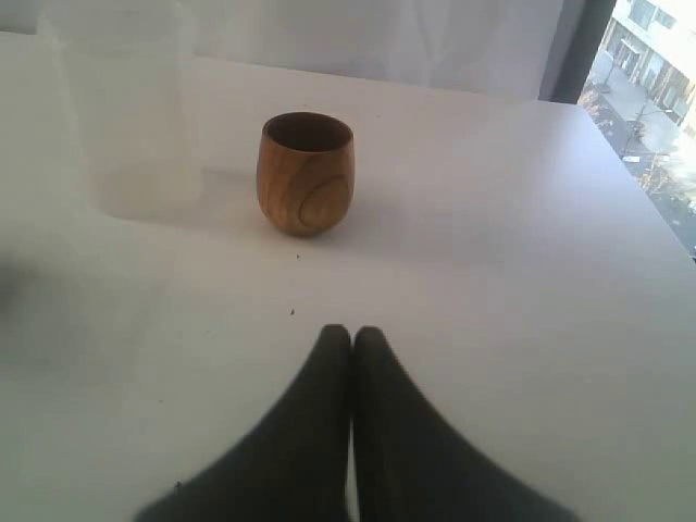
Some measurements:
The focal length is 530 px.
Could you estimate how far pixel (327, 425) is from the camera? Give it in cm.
Approx. 8 centimeters.
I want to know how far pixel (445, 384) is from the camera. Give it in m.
Approx. 0.32 meters.
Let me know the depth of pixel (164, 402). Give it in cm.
Approx. 29 centimeters.
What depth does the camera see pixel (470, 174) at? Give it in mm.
Approx. 543 millimeters.
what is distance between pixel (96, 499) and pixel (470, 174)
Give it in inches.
Approx. 17 inches.
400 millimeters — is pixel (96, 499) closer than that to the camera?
Yes.
